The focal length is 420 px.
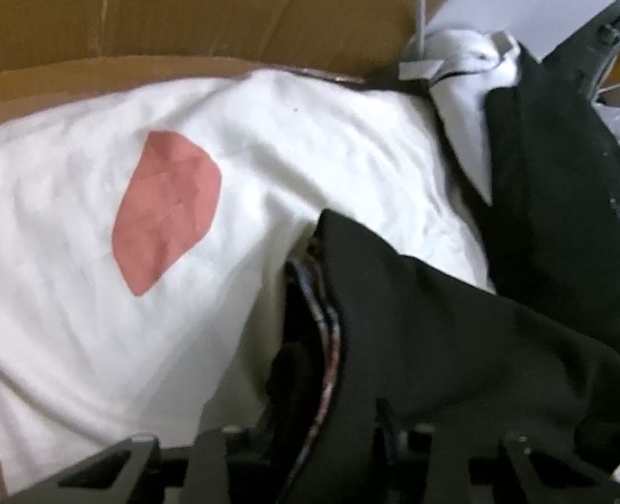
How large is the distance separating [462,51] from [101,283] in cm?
30.4

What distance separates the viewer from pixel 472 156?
28.6 centimetres

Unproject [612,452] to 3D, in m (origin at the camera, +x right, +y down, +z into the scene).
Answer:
(0.192, 0.119, 0.187)

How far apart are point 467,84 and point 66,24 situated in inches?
11.18

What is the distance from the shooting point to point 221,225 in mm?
193

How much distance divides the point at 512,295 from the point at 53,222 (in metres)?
0.284

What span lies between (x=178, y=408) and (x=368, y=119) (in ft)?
0.670

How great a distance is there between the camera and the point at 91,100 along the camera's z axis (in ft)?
0.620

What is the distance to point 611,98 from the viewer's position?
2.518 feet

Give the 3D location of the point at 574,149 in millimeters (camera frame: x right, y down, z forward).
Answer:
(213, -92, 283)

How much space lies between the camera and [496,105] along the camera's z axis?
28.3 cm

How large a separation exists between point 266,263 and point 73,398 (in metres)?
0.105

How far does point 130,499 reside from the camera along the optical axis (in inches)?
2.46

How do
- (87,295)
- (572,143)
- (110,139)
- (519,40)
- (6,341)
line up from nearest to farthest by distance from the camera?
(6,341)
(87,295)
(110,139)
(572,143)
(519,40)

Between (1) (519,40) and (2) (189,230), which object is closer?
(2) (189,230)

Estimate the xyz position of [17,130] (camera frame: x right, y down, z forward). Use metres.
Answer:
(-0.146, -0.067, 0.164)

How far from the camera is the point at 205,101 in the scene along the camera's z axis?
0.694 ft

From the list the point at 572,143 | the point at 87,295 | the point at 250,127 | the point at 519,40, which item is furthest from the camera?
the point at 519,40

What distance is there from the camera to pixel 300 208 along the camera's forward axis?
0.213 meters

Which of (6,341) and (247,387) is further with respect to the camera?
(247,387)

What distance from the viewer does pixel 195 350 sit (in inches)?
6.47

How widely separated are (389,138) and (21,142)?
219mm

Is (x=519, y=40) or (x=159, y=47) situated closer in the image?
(x=159, y=47)
